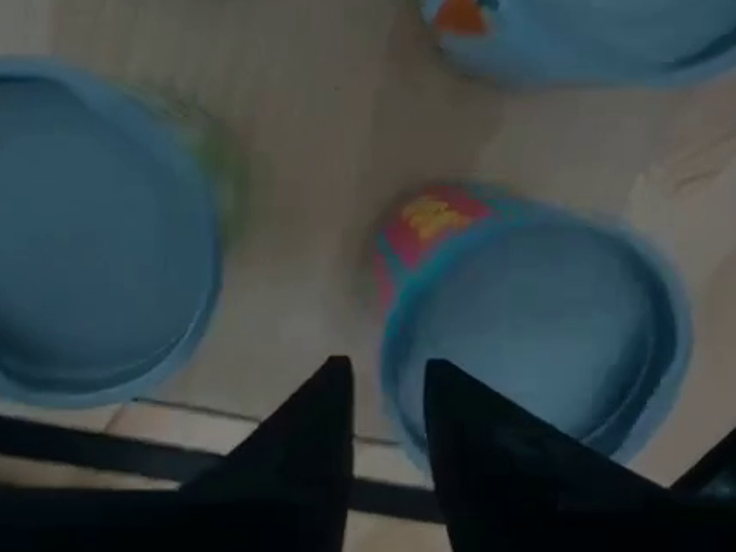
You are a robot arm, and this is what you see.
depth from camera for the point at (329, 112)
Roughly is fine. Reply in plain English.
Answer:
I'd estimate 146 mm.
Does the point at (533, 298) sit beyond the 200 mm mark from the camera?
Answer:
nope
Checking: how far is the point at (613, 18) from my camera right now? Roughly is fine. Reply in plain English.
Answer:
99 mm or so.
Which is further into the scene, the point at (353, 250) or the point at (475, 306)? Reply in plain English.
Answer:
Looks like the point at (353, 250).
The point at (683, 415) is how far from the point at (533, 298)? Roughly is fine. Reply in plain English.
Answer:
Somewhere around 335 mm.
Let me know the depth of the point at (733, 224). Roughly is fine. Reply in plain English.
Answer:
About 337 mm.
